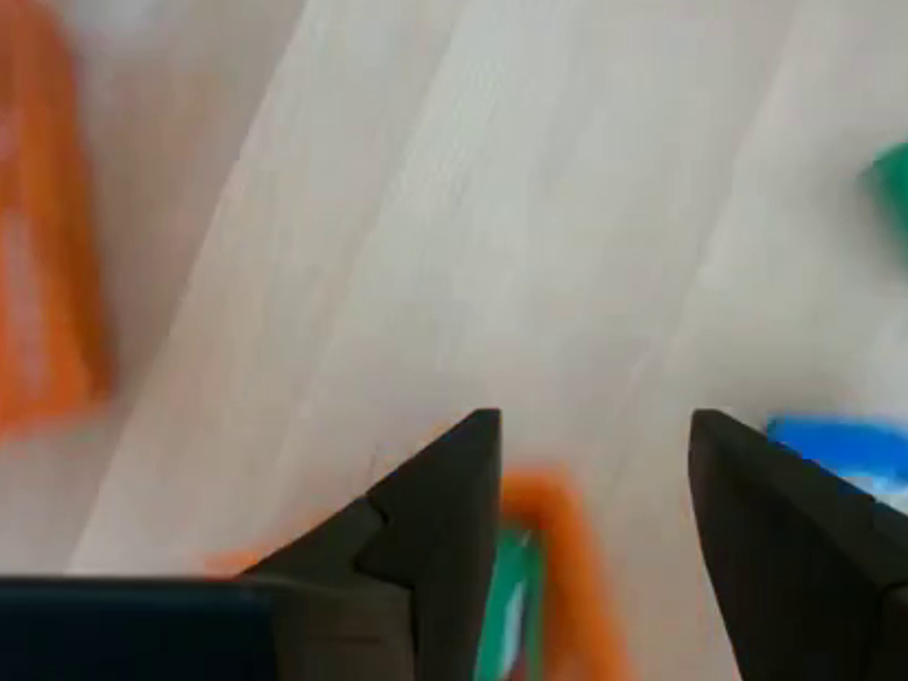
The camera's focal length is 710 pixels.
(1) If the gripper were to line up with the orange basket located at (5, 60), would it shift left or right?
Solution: Left
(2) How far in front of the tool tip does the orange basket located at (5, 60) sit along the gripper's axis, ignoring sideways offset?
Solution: 95 millimeters
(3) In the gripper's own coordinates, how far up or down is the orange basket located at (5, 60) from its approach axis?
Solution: Up by 56 millimeters
